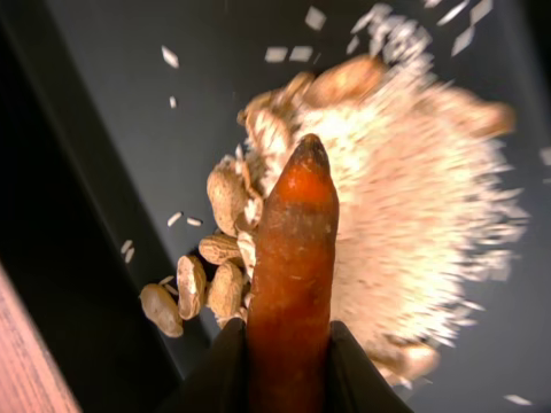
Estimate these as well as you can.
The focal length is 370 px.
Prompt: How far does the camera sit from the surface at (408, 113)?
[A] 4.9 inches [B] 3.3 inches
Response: A

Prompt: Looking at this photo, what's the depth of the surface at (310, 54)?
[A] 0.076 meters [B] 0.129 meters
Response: B

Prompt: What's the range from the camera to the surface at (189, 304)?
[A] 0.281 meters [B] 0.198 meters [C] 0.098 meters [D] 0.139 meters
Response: D

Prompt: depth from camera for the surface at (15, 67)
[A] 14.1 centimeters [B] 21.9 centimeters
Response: A

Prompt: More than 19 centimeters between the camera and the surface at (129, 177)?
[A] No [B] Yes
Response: A

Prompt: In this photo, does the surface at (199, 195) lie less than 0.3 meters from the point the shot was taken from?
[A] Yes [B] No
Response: A

